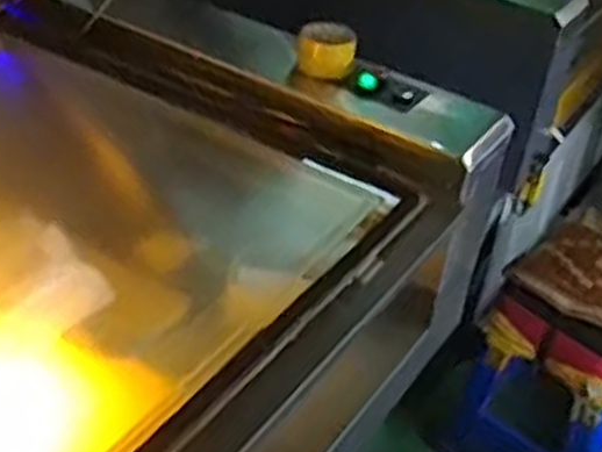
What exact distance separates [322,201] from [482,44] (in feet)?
2.418

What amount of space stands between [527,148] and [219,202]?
652mm

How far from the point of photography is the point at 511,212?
2.191m

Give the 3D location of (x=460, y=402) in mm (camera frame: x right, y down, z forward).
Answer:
(349, 385, 2034)

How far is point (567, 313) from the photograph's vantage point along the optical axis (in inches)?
75.58

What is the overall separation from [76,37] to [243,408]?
32.76 inches

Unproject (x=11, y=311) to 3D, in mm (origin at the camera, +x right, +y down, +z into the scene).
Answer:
(-384, 113, 1233)

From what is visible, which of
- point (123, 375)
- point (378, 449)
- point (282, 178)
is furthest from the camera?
point (378, 449)

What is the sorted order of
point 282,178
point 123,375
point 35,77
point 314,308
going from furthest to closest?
point 282,178, point 35,77, point 123,375, point 314,308

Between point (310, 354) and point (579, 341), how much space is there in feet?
3.576

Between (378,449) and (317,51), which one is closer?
(317,51)

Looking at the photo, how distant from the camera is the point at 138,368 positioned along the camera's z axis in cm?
123.5

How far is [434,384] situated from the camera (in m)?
2.059

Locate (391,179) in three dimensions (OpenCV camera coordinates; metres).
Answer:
(0.132, -0.068, 1.346)

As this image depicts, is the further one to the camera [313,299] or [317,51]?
[317,51]

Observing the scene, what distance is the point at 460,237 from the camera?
4.606ft

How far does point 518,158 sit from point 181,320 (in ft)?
2.916

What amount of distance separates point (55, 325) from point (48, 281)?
6.1cm

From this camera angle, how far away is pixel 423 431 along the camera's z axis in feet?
6.692

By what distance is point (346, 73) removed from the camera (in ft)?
4.552

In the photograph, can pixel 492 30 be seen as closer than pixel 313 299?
No

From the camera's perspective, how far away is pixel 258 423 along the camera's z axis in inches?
35.95

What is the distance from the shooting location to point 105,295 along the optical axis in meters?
1.279
